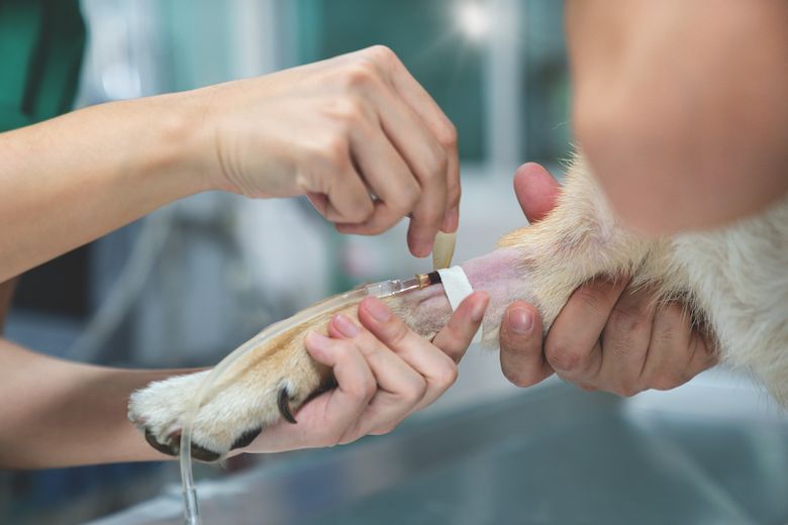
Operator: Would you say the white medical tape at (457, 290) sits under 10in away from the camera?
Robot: No
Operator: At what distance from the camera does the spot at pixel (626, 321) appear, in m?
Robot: 0.581m
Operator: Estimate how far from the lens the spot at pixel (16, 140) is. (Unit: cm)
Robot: 48.9cm
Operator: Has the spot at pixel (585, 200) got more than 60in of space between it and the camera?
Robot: No
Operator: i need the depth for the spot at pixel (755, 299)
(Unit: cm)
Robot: 52.7cm
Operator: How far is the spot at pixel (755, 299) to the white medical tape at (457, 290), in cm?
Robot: 13.2cm
